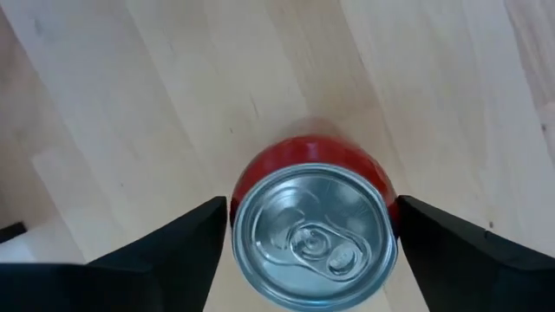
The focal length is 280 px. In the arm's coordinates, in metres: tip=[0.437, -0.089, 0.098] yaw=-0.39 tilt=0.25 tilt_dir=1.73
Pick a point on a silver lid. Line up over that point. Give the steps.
Silver lid: pixel (342, 230)
Spot straight below the gripper: (305, 208)
Offset right in the picture ≈ 0.014 m
Offset up in the picture ≈ -0.004 m
Picture right, in the arm's axes = (cos(yaw), sin(yaw)) = (cos(-0.39), sin(-0.39)) = (0.925, -0.380)
Picture up, in the arm's axes = (-sin(yaw), cos(yaw)) = (0.380, 0.925)
Move = offset right · picture right + offset up · picture up = 0.014 · (0.925, -0.380) + (-0.004) · (0.380, 0.925) = (0.011, -0.009) m
Goal = tip + move = (0.437, -0.089) + (0.011, -0.009) = (0.448, -0.098) m
Distance to move = √(0.011² + (-0.009)²) = 0.014 m
Lined up to begin with (within 0.02 m)? 0.014 < 0.02, so yes
